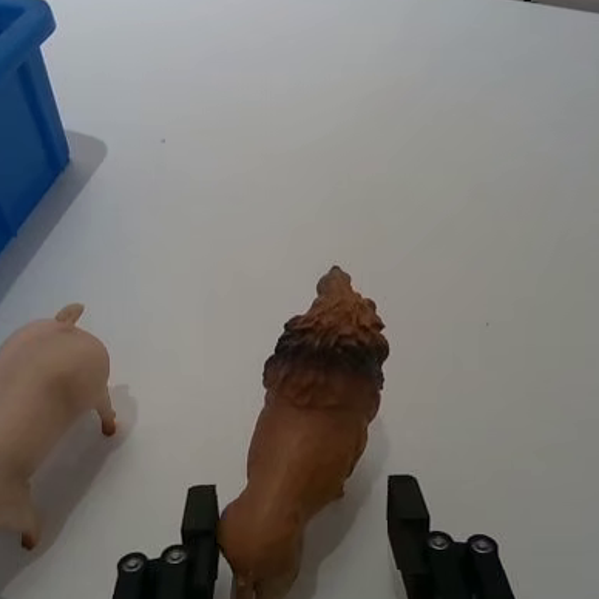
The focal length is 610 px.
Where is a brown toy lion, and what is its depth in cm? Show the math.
Location: (324, 379)
Edge pixels: (249, 452), (346, 479)
Size in the image = √((346 - 249)² + (479 - 452)²) = 101 px
Real size ≈ 2.7 cm
Distance from the camera = focal length × real size / size in the image = 610 × 2.7 / 101 = 16.3 cm
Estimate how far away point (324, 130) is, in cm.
31.7
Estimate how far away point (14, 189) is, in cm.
25.9
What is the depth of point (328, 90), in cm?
33.8
